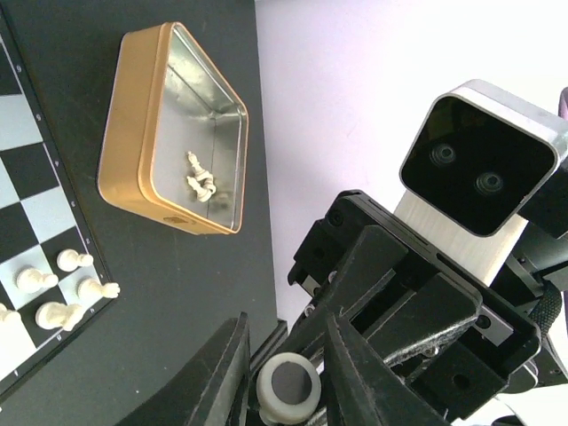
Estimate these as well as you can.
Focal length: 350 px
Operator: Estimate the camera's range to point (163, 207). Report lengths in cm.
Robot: 32.0
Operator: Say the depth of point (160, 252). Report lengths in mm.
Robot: 381
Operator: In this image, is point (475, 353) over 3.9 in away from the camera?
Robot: Yep.
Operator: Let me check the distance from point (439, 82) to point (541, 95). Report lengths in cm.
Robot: 17.3
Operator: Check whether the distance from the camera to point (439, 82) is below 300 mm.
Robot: Nope.
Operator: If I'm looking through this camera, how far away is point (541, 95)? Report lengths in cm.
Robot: 61.0
